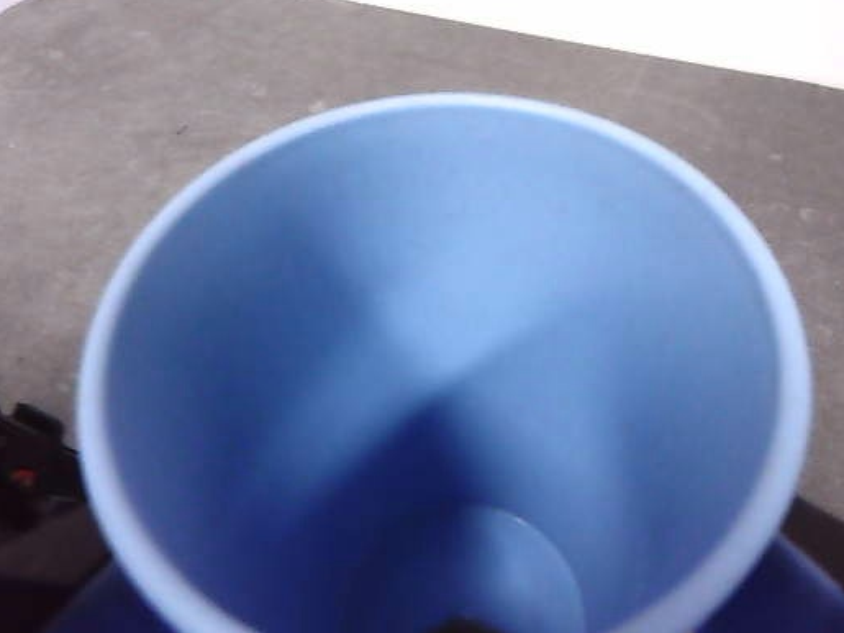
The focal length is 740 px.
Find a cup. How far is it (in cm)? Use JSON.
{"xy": [448, 356], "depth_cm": 13.0}
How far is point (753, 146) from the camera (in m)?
0.61
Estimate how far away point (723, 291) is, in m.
0.09
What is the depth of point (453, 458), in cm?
14.4
